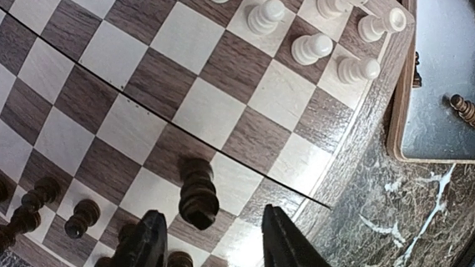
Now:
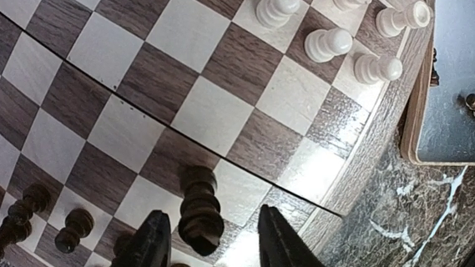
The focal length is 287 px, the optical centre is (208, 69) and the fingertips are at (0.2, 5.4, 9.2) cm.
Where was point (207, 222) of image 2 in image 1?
[204, 200]
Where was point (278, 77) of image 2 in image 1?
[268, 78]
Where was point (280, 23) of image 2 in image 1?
[268, 30]
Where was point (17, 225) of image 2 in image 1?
[29, 213]
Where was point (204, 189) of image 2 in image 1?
[201, 177]
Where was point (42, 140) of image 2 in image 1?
[54, 136]
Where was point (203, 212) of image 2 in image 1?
[200, 192]
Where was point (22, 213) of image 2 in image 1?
[35, 201]
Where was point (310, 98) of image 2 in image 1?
[297, 97]
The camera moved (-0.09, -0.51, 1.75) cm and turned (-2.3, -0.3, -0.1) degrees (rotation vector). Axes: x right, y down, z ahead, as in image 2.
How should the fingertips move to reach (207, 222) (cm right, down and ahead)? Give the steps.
Same point in image 1: (204, 200)
Lens distortion: too large to triangulate
Depth by eye ≈ 8.7 cm
Right of the camera ≈ 0.0 cm
Down from the camera ≈ 5.1 cm
Offset = (right, down, depth) − fingertips = (0.0, 5.1, 8.7) − (0.2, 5.4, 9.2) = (-0.2, -0.3, -0.5) cm
Would closing now pinch that exact spot? yes
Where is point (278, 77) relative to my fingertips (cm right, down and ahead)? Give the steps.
Same point in image 1: (268, 78)
Lens distortion: small
With the camera's turn undone = (268, 78) rotated by (2.3, 0.3, 0.1) degrees = (270, 67)
Shift in y = 67 − 77 = -10 px
Pixels from centre = 67 − 69 = -2 px
Depth = (focal length × move down − pixels from centre × move ahead) ÷ shift = (287 × (-0.51) − (-2) × 1.75) ÷ (-10) = (-146.37 − (-3.5)) ÷ (-10) = -142.87 ÷ (-10) = 14.3 cm
Right of the camera = (x − centre x) × depth ÷ focal length = (278 − 208) × 14.3 ÷ 287 = 3.5 cm
Down from the camera = (y − centre y) × depth ÷ focal length = (77 − 69) × 14.3 ÷ 287 = 0.4 cm
Offset = (right, down, depth) − fingertips = (3.5, 0.4, 14.3) − (0.2, 5.4, 9.2) = (3.3, -5.0, 5.1) cm
Would closing now pinch that exact spot? no
